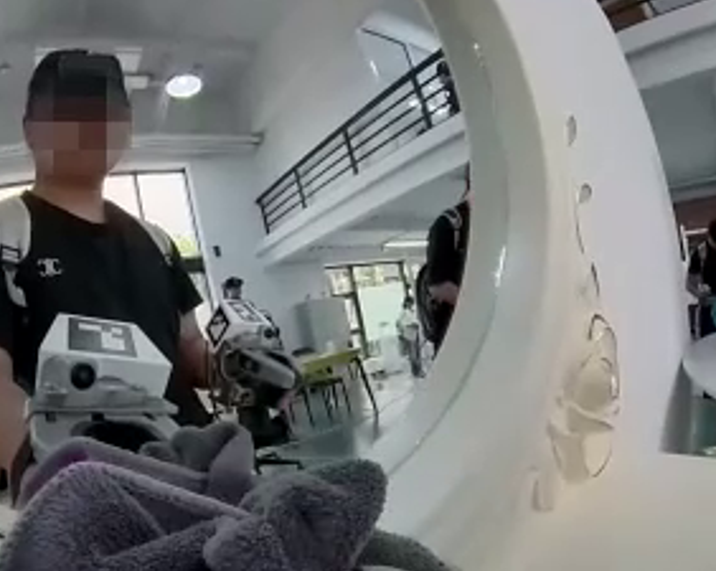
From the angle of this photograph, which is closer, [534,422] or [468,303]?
[534,422]

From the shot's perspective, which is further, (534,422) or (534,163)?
(534,163)

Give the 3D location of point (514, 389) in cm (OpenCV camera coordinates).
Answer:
(8.5, 5.2, 19.7)

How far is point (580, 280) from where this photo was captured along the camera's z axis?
29.0 cm

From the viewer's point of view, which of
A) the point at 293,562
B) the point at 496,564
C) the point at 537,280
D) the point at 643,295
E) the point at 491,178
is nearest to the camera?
the point at 293,562

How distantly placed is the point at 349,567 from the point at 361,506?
17mm

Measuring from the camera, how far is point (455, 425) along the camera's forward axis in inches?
7.46

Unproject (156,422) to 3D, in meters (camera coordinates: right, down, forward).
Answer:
(-0.133, 0.086, 0.218)

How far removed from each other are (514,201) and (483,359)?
120mm

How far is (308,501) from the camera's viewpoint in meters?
0.090

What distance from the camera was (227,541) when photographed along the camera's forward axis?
3.06 inches

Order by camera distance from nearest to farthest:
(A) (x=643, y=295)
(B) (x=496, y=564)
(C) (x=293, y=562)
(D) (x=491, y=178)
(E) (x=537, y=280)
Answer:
(C) (x=293, y=562)
(B) (x=496, y=564)
(E) (x=537, y=280)
(D) (x=491, y=178)
(A) (x=643, y=295)

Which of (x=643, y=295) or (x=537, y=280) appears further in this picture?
(x=643, y=295)

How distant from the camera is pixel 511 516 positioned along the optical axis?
0.658 feet

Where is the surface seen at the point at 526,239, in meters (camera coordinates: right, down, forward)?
(0.111, -0.033, 0.257)

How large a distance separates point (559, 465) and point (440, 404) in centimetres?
12.6

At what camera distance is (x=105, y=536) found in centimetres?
7.3

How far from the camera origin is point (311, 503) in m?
0.090

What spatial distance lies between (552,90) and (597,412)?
0.259 metres

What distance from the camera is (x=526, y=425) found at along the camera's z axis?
0.196m

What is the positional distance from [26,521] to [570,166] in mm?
388

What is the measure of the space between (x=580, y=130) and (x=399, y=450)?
324 mm

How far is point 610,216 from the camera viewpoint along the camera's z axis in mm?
345
